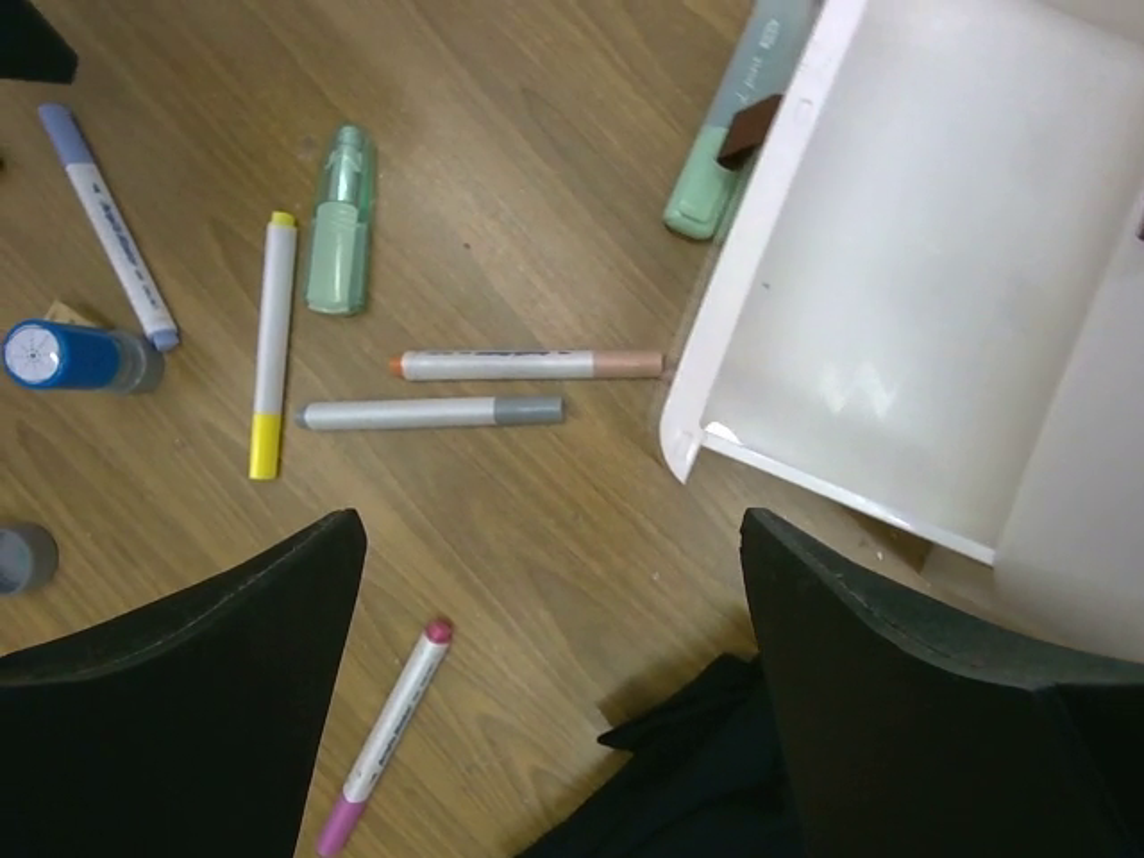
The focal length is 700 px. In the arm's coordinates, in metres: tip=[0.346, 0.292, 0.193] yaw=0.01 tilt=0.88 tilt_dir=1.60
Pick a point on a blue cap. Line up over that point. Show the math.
Blue cap: pixel (58, 120)
Where the gripper would land: (575, 477)
Gap right in the picture ≈ -0.236 m
Gap up in the picture ≈ 0.167 m
Picture right, in the arm's axes = (cos(yaw), sin(yaw)) = (cos(0.01), sin(0.01)) = (1.000, 0.010)
Picture up, in the arm's axes = (-sin(yaw), cos(yaw)) = (-0.010, 1.000)
Move = gap right × picture right + gap up × picture up = -0.236 × (1.000, 0.010) + 0.167 × (-0.010, 1.000) = (-0.238, 0.165) m
Target = tip + move = (0.346, 0.292) + (-0.238, 0.165) = (0.108, 0.457) m
Length of the move = √((-0.238)² + 0.165²) = 0.290 m
Already lined up (within 0.02 m)? 0.290 ≥ 0.02, so no
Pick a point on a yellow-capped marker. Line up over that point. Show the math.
Yellow-capped marker: pixel (279, 231)
Where the gripper would land: (575, 477)
Gap right in the picture ≈ -0.133 m
Gap up in the picture ≈ 0.113 m
Picture right, in the arm's axes = (cos(yaw), sin(yaw)) = (cos(0.01), sin(0.01)) = (1.000, 0.010)
Picture up, in the arm's axes = (-sin(yaw), cos(yaw)) = (-0.010, 1.000)
Move = gap right × picture right + gap up × picture up = -0.133 × (1.000, 0.010) + 0.113 × (-0.010, 1.000) = (-0.134, 0.112) m
Target = tip + move = (0.346, 0.292) + (-0.134, 0.112) = (0.212, 0.404) m
Length of the move = √((-0.134)² + 0.112²) = 0.175 m
Already lined up (within 0.02 m)? 0.175 ≥ 0.02, so no
